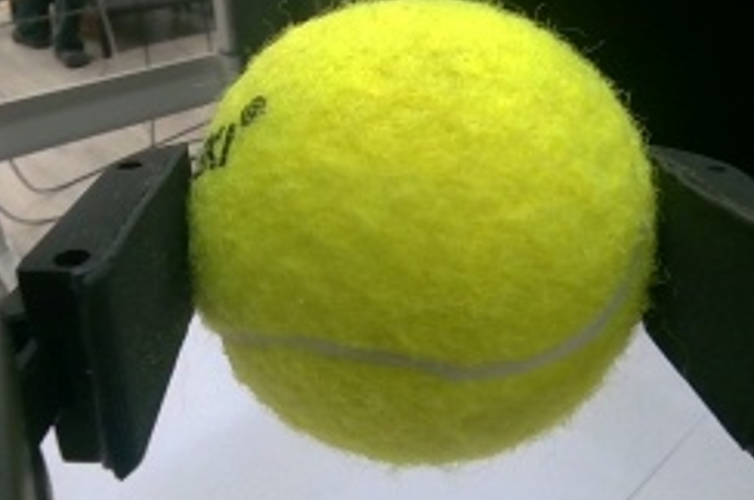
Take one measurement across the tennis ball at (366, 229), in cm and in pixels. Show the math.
Real size ≈ 6.8 cm
Endpoints: (193, 229), (653, 229)
Apparent size = 653 − 193 = 460 px
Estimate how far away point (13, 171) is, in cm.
227.3
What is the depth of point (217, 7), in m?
1.957
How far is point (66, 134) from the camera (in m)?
1.816
